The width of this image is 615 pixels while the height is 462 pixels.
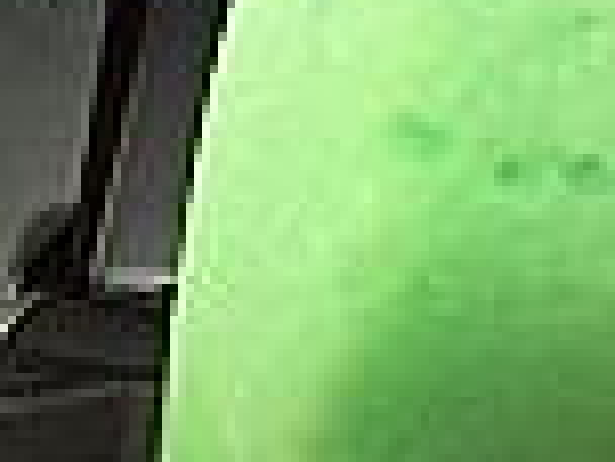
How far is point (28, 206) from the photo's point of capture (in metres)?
0.477

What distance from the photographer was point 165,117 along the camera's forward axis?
0.504 metres

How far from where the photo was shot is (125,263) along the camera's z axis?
18.87 inches

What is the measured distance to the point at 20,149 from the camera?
0.492 metres

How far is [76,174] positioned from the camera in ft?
1.549

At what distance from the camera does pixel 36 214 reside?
1.551 feet

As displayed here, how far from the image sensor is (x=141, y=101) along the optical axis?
515 mm

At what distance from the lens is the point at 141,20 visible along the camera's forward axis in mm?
529

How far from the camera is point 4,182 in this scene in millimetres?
490
